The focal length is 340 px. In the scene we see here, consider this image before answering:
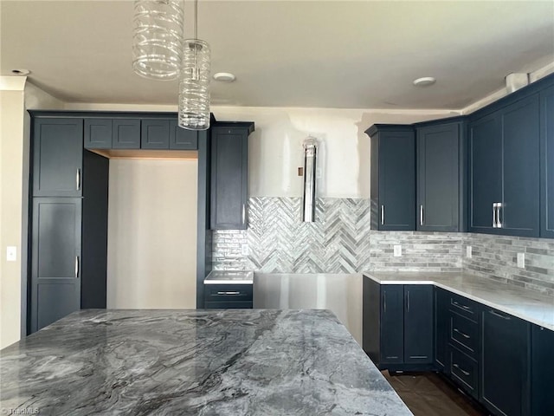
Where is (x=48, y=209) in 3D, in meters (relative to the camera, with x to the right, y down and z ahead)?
(-2.26, 0.01, 3.32)

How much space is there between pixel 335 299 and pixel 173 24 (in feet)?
11.1

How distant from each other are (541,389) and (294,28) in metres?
2.81

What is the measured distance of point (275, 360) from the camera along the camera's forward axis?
1.37 meters

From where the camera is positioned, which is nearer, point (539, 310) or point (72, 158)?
point (539, 310)

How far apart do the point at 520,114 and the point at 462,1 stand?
3.87 ft

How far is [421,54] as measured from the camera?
265cm

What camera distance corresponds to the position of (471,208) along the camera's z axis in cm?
335

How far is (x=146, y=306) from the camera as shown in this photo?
13.3ft

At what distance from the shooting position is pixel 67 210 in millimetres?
3340

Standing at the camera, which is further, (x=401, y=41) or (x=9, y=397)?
(x=401, y=41)

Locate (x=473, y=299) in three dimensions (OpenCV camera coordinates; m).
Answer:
(1.58, 0.73, 2.71)

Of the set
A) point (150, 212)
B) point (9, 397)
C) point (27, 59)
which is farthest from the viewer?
point (150, 212)

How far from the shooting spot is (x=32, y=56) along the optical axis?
279cm

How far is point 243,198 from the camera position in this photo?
3643 millimetres

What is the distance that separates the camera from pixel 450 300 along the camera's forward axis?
3.08m

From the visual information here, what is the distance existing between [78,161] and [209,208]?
1.37 meters

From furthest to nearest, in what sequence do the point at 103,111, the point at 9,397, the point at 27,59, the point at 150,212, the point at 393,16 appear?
1. the point at 150,212
2. the point at 103,111
3. the point at 27,59
4. the point at 393,16
5. the point at 9,397

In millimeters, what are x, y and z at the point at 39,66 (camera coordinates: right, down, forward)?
(-2092, -1246, 2967)

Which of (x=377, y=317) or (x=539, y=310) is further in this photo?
(x=377, y=317)

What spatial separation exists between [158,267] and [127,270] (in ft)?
1.21

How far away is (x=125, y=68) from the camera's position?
2.99 metres

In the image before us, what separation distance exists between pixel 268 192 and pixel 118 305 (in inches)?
88.1
